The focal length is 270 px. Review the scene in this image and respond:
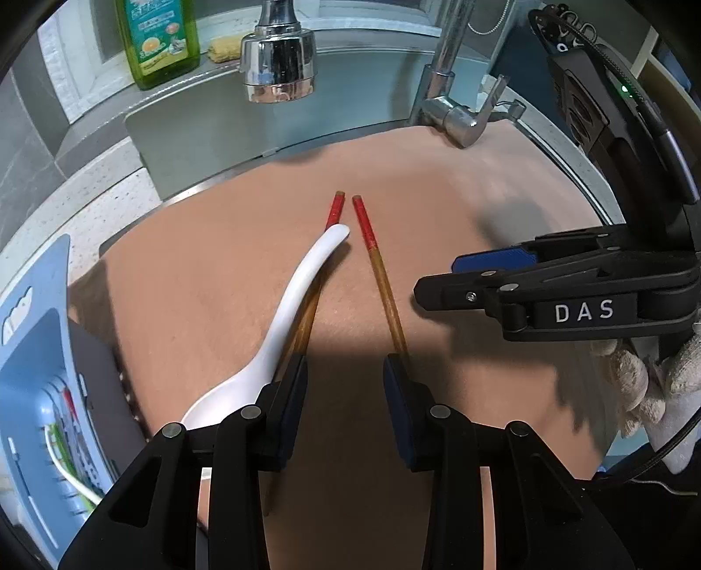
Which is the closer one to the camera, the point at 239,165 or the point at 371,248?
the point at 371,248

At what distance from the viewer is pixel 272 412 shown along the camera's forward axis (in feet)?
0.254

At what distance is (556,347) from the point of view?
6.62 inches

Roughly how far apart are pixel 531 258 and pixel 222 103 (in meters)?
0.271

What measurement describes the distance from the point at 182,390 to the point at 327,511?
115 millimetres

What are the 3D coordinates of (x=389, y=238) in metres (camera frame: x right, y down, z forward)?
(0.031, -0.038, 0.188)

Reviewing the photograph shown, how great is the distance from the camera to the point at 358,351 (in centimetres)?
15.6

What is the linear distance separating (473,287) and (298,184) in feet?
0.508

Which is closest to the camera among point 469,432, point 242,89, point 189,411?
point 469,432

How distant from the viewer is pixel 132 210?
21.6cm

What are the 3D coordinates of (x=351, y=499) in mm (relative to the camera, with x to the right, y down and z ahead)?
(3, 120, 122)

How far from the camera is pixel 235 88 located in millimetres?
172

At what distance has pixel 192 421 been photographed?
0.123 m

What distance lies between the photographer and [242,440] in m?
0.062

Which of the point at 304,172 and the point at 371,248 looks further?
the point at 304,172

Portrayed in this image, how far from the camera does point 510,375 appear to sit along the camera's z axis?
157mm

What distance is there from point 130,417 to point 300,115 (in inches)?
12.34

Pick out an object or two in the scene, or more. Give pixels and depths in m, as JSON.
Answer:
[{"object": "white spoon", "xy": [281, 325], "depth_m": 0.138}]
